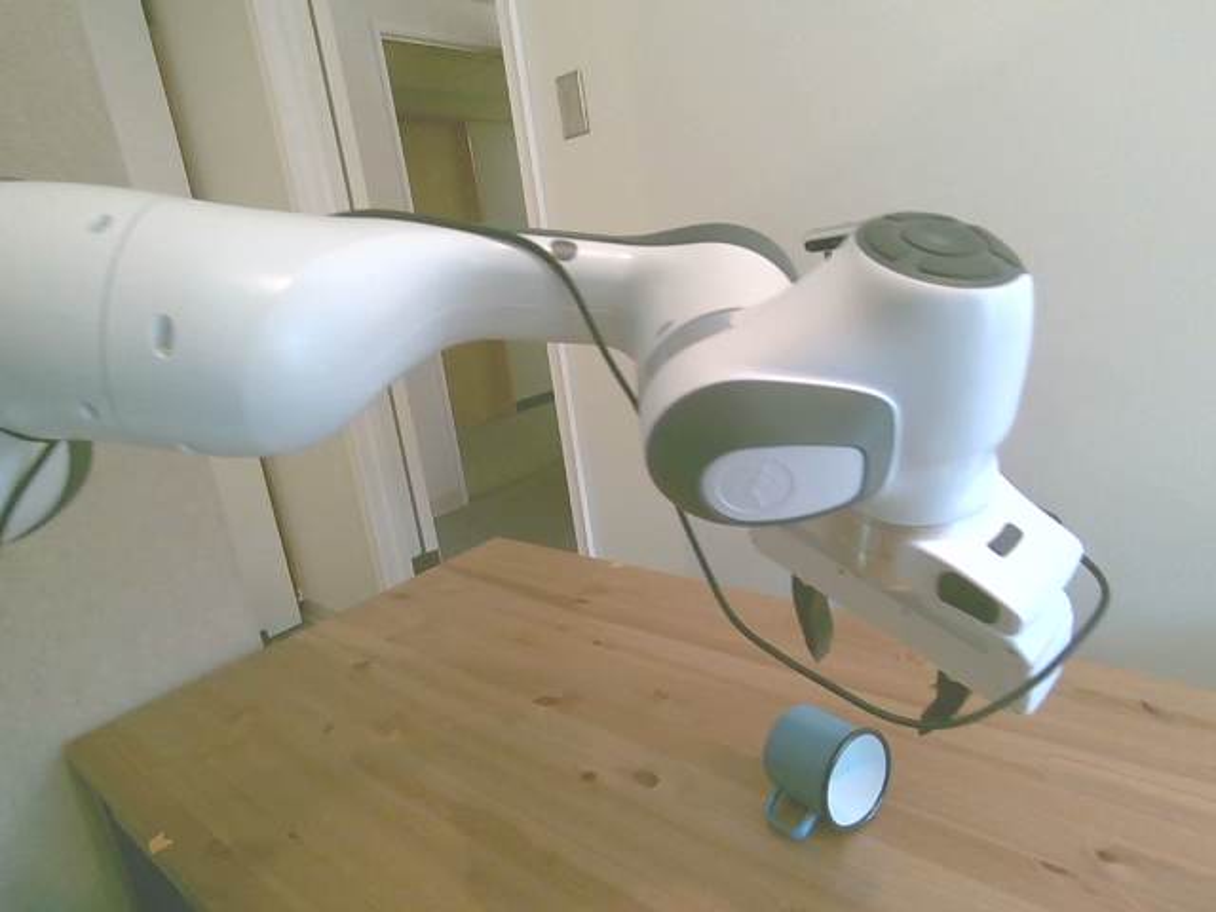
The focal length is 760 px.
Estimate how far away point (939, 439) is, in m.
0.34
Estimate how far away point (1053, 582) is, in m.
0.37
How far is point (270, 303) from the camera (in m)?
0.29
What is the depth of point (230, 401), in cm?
29.9
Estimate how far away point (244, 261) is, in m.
0.30
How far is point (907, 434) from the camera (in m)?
0.34
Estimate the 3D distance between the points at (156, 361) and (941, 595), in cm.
37.4
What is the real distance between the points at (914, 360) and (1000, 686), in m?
0.21
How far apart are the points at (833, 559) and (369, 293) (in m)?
0.32
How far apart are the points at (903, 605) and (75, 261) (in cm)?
43.7
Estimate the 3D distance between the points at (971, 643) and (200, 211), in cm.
43.3
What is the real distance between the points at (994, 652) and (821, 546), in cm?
11.3
